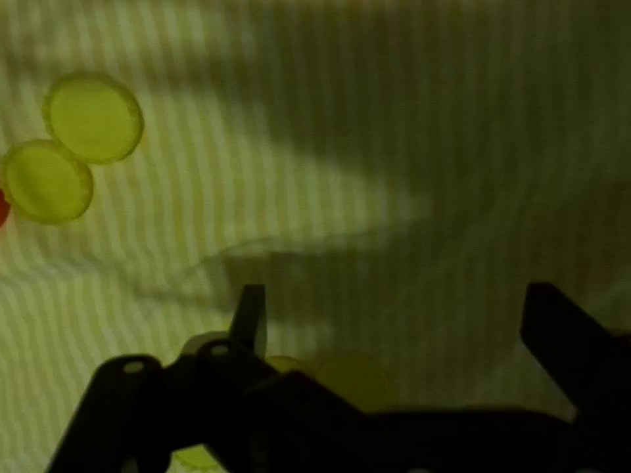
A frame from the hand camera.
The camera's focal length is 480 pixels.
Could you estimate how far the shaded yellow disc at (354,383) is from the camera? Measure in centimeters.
20.7 centimeters
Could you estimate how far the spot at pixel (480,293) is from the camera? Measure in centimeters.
18.8 centimeters
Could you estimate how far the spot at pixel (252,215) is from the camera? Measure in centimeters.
18.5 centimeters
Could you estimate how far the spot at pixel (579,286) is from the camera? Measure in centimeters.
17.8 centimeters
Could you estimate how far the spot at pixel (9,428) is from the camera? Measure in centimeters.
22.5 centimeters
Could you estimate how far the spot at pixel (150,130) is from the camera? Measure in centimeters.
17.6 centimeters
